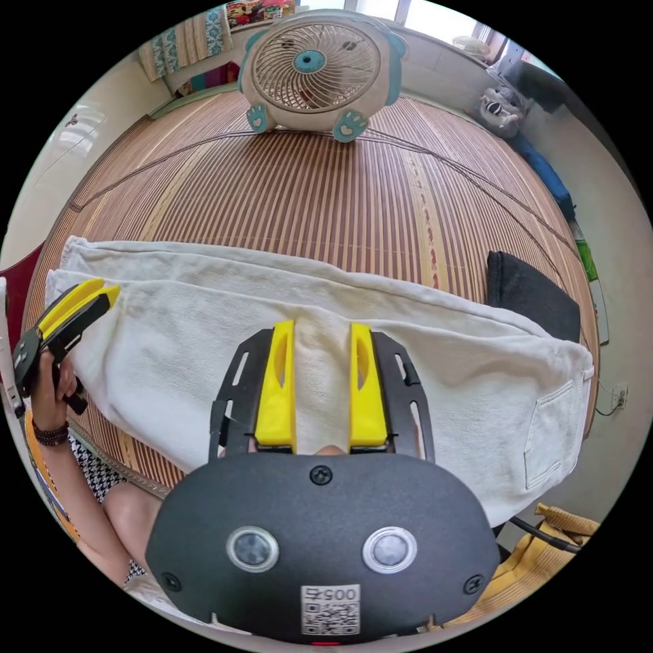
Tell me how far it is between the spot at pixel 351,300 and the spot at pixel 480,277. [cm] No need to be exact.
23 cm.
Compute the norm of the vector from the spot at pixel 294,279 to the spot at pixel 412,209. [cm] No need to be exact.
24 cm.
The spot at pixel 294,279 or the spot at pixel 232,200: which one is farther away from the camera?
The spot at pixel 232,200.
